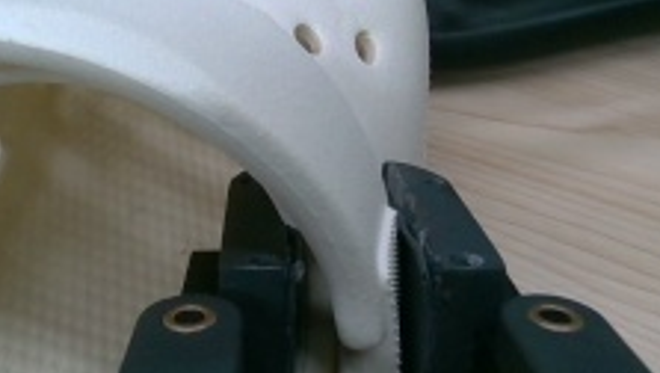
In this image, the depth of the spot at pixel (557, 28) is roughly 0.235 metres.
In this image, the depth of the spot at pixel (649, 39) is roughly 0.253 metres.
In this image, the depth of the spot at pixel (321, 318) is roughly 0.088 metres.
